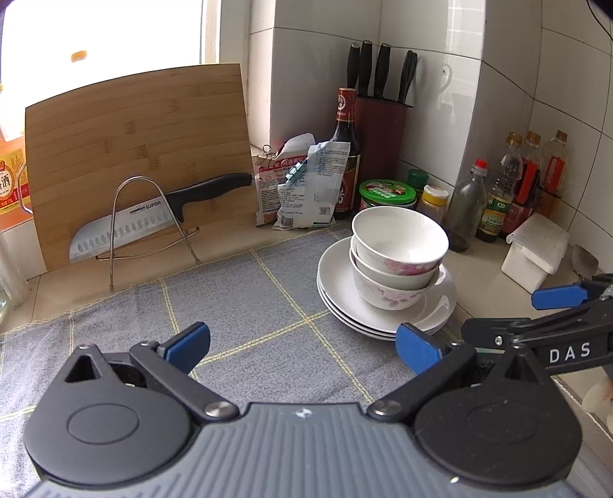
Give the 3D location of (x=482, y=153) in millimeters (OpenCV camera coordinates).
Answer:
(339, -198, 437)

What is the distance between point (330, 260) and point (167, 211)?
23.4cm

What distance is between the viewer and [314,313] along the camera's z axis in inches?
13.72

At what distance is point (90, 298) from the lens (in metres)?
0.33

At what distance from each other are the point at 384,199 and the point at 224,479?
1.490ft

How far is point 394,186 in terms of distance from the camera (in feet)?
1.63

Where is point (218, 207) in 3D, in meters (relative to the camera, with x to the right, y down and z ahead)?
(-0.126, -0.074, 0.407)

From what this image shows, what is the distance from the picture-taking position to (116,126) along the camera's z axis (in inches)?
11.90

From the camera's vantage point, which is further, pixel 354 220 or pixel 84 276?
pixel 84 276

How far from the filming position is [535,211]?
1.667 feet

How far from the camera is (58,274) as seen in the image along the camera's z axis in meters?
0.36

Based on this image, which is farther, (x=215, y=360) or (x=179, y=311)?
(x=179, y=311)

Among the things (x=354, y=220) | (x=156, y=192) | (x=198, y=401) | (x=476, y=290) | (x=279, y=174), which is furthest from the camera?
(x=279, y=174)

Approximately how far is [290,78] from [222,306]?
0.41 m

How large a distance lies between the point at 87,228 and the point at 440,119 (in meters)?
0.60

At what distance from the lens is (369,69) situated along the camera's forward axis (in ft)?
1.50

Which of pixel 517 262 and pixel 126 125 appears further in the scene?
pixel 517 262

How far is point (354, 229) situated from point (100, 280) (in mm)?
381

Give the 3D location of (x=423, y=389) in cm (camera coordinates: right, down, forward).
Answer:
(3.2, 3.6, 6.6)

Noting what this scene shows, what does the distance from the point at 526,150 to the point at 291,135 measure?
0.50 meters

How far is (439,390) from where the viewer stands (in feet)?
0.22

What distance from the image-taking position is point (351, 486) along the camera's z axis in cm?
3.4

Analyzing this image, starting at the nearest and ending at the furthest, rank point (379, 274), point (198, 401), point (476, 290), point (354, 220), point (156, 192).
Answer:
point (198, 401), point (379, 274), point (354, 220), point (156, 192), point (476, 290)
